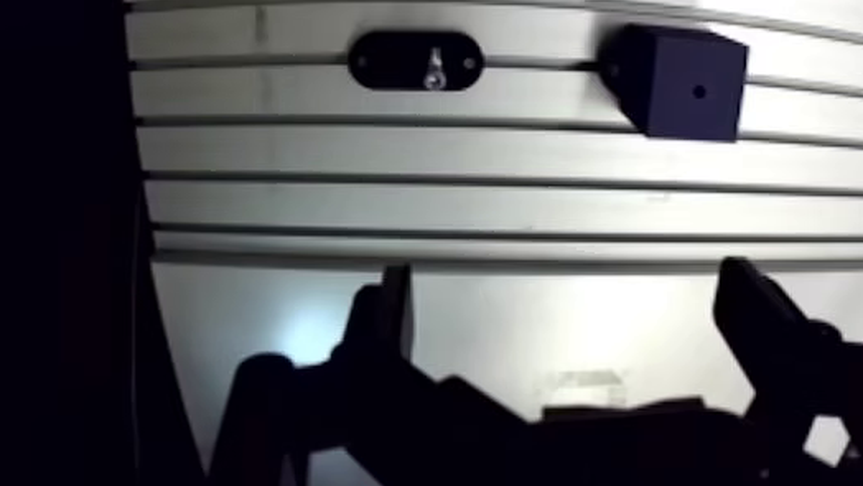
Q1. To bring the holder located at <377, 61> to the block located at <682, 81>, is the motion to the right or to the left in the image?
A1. Right

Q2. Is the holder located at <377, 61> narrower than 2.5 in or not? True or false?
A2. True

